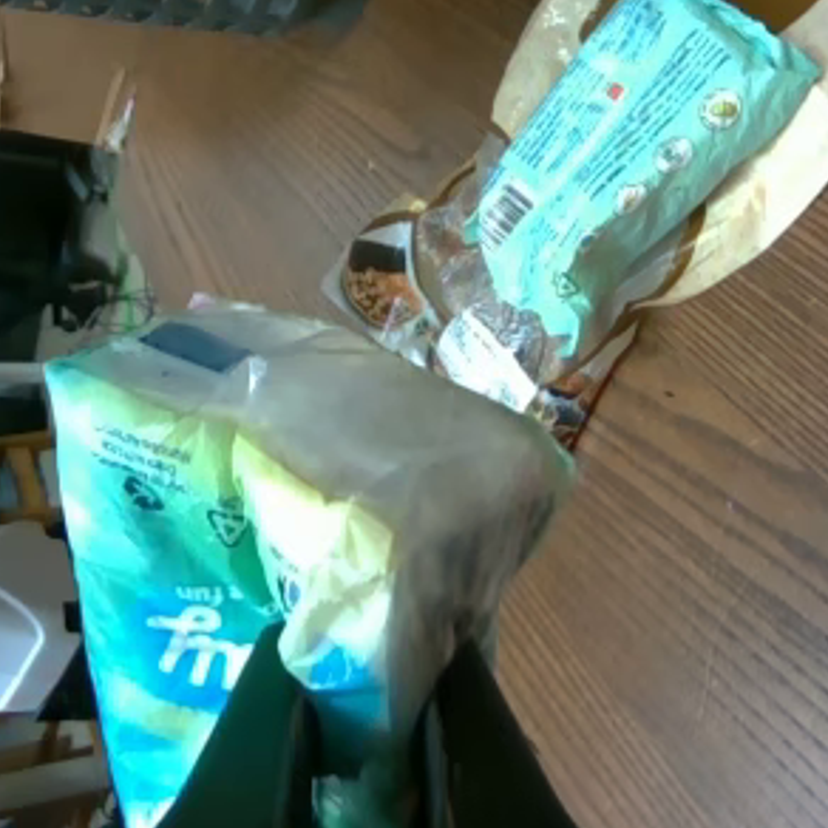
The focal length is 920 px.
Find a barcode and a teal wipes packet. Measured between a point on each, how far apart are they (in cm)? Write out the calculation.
Barcode: pixel (511, 202), depth ≈ 32.8 cm
Teal wipes packet: pixel (676, 97), depth ≈ 28.8 cm
Gap in the image plane ≈ 5.4 cm
Depth gap = 32.8 - 28.8 = 4.0 cm
Distance = sqrt(gap in the image plane^2 + depth gap^2) = sqrt(5.4^2 + 4.0^2) = 6.7 cm
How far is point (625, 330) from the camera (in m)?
0.338
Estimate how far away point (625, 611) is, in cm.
34.2
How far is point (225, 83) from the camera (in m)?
0.680
